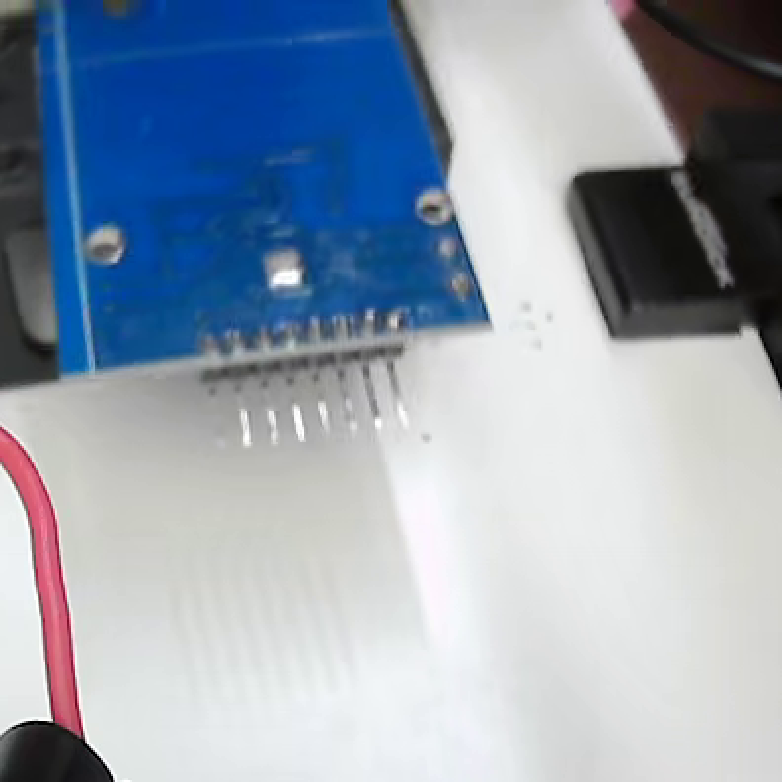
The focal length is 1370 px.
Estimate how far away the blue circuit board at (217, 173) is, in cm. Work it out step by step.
Real size: about 8.9 cm
Edge pixels: (48, 188), (437, 154)
Apparent size = sqrt((437 - 48)^2 + (188 - 154)^2) = 390 px
Depth = focal length * real size / apparent size = 1370 * 8.9 / 390 = 31.3 cm
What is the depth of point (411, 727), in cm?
31.1
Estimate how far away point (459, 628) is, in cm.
32.3
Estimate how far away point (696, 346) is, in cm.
36.7
